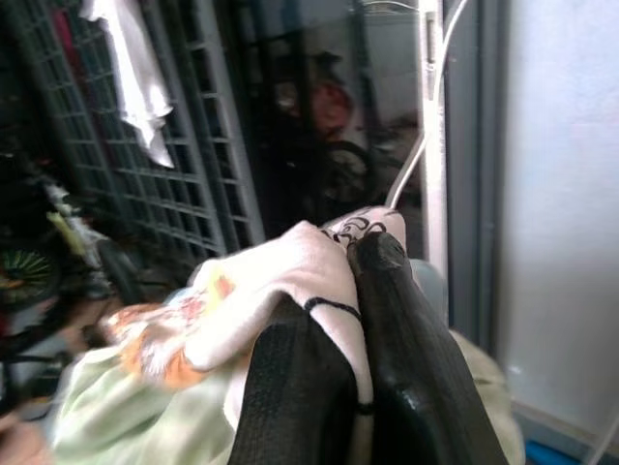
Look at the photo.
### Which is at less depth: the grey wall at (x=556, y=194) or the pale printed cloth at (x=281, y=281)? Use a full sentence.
The nearer to the camera, of the grey wall at (x=556, y=194) and the pale printed cloth at (x=281, y=281), is the pale printed cloth.

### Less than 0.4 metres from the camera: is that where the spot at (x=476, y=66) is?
Nope.

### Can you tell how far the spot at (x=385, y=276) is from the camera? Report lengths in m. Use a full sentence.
From the lens, the spot at (x=385, y=276) is about 0.071 metres away.

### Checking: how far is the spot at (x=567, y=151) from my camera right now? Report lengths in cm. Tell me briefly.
The spot at (x=567, y=151) sits 64.3 centimetres from the camera.

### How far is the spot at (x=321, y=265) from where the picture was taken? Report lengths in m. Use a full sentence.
In this image, the depth of the spot at (x=321, y=265) is roughly 0.074 metres.

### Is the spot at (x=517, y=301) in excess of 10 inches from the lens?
Yep.

